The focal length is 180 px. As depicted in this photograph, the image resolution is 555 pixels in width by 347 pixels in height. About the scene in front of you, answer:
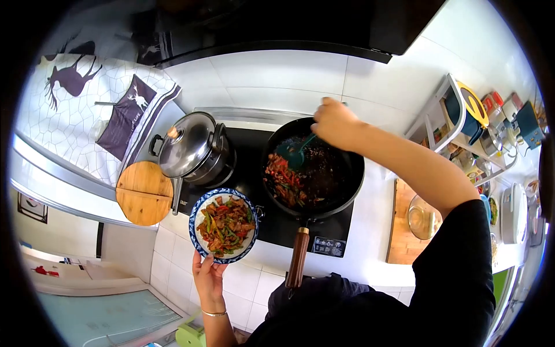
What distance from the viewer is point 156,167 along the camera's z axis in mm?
609

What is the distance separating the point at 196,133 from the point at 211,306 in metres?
0.51

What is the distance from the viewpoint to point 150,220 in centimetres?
59.6

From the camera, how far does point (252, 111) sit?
78.9 centimetres

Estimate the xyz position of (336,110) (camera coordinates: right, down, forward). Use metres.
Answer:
(0.097, -0.121, 0.292)

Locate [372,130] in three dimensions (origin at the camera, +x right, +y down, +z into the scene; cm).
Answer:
(14.4, -7.6, 25.5)

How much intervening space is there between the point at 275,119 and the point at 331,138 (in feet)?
1.67

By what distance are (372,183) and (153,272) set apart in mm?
2034

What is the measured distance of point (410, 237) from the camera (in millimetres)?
507

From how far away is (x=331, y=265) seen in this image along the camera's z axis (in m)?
0.53

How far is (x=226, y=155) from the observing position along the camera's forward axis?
0.61 m

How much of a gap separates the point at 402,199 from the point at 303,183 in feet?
1.26

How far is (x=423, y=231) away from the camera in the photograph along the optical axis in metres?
0.49

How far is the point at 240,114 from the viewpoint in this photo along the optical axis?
830 mm

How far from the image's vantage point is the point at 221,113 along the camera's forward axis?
0.88 meters

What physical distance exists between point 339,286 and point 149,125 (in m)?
0.92

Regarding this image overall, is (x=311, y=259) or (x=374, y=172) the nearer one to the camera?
(x=311, y=259)

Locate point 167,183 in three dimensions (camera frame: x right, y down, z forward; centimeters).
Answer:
(-50.3, 2.4, 65.8)

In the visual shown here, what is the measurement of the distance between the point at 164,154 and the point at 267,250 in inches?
42.26
